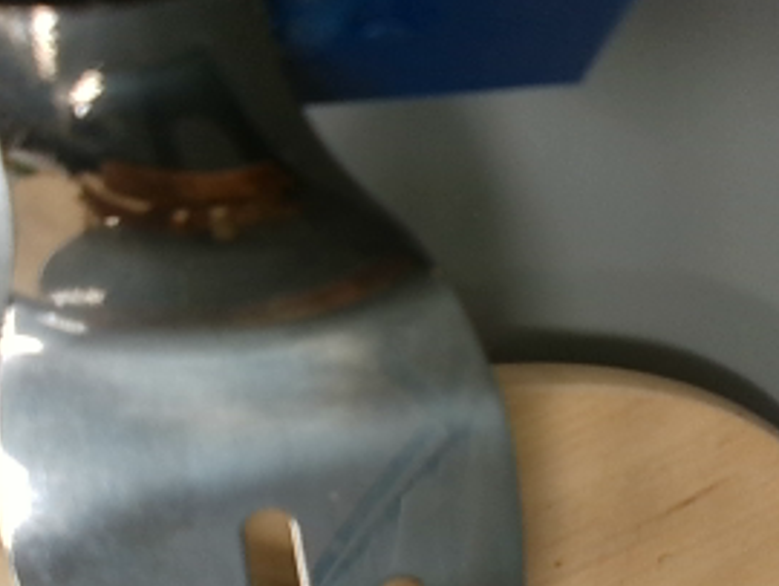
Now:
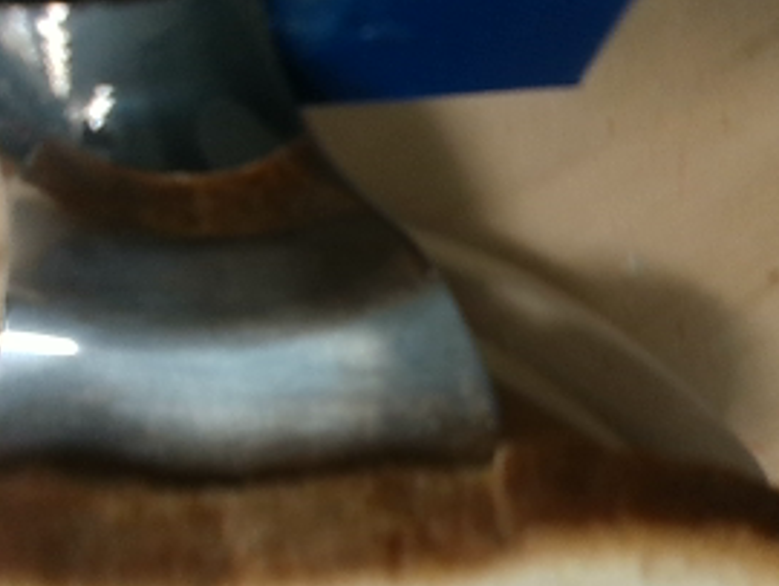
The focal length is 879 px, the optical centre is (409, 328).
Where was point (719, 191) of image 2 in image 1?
out of view
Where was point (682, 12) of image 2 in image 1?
[622, 483]
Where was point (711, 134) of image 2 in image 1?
[646, 574]
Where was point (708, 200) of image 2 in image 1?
out of view
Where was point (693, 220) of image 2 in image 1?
out of view
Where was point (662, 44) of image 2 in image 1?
[604, 507]
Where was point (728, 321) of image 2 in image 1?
out of view
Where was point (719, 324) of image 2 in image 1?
out of view
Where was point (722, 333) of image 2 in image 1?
out of view
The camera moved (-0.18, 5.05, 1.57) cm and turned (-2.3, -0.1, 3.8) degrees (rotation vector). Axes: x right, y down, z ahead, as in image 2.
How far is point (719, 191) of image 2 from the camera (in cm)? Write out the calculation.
Same point in image 1: out of view, so can't triangulate
Depth ≈ 11.1 cm
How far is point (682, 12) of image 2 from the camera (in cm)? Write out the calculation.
Same point in image 1: (622, 483)
Lens distortion: small
Corrected for the turn = (622, 483) rotated by (2.3, 0.1, -3.8) degrees = (631, 433)
Disparity in y = 433 - 12 = 421 px
Pixels from centre = 433 - 328 = 105 px
Depth = (focal length * move down - pixels from centre * move ahead) / disparity = (879 * 5.05 - 105 * 1.57) / 421 = (4438.95 - 164.85) / 421 = 4274.1 / 421 = 10.2 cm
